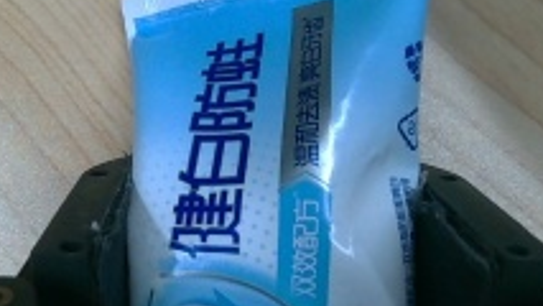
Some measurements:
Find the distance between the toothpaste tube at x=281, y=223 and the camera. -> 8 cm
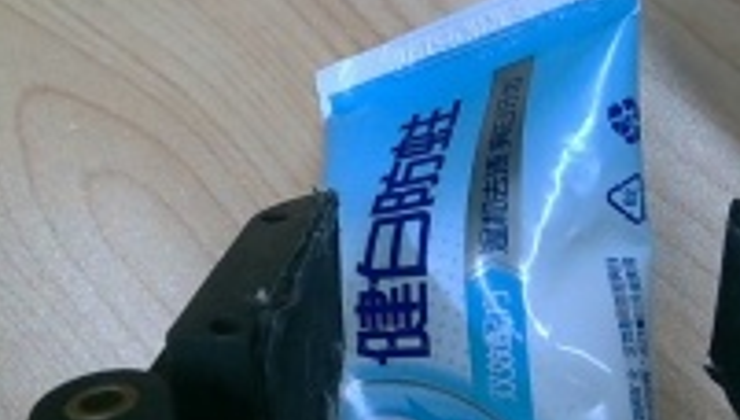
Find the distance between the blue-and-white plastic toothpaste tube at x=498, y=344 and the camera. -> 10 cm
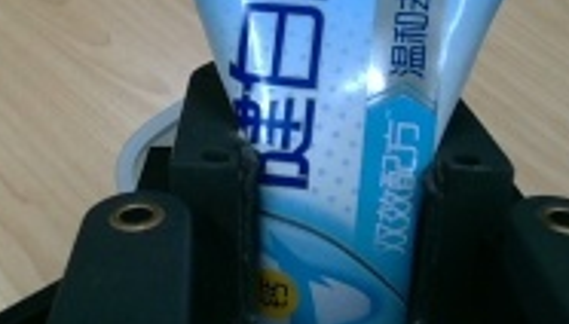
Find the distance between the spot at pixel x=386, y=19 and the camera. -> 8 cm
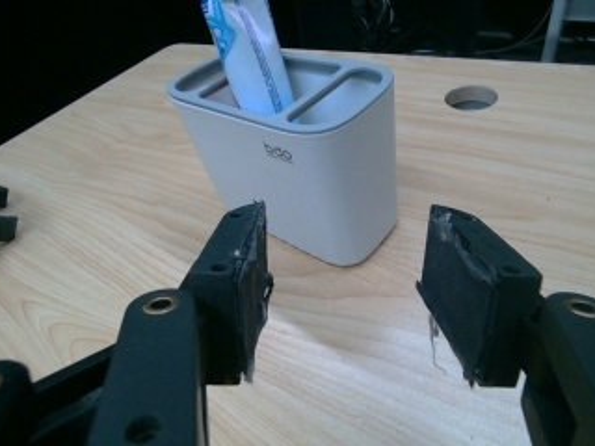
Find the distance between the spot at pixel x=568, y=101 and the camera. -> 36 cm
